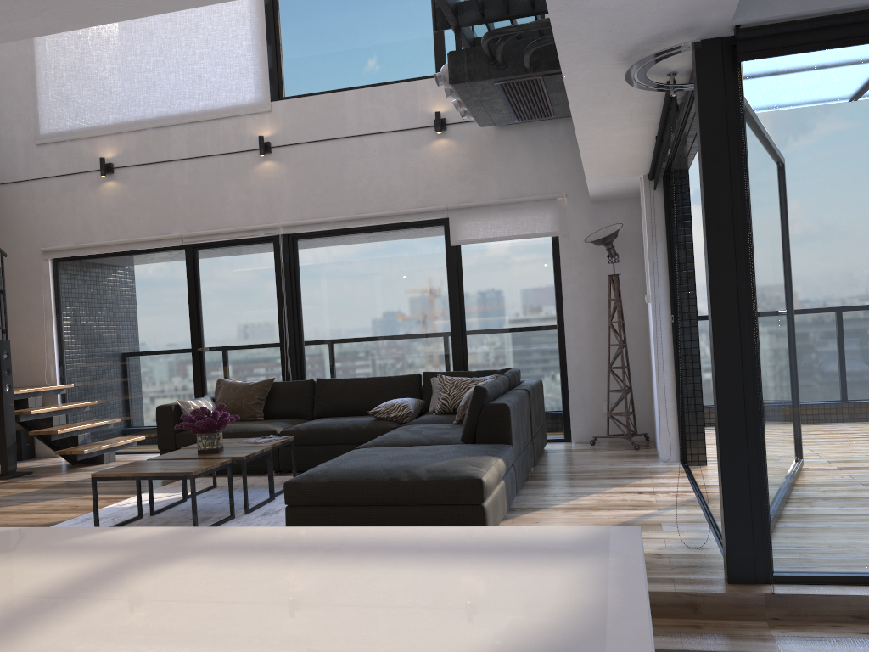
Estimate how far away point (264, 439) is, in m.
5.202
